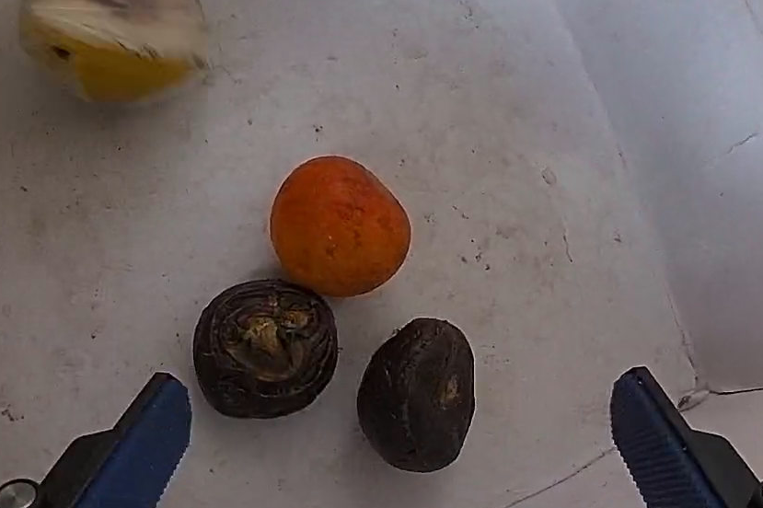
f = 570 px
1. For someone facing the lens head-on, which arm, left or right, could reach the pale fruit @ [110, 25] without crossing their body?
right
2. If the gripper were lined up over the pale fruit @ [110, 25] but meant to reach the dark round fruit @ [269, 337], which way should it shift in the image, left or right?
right
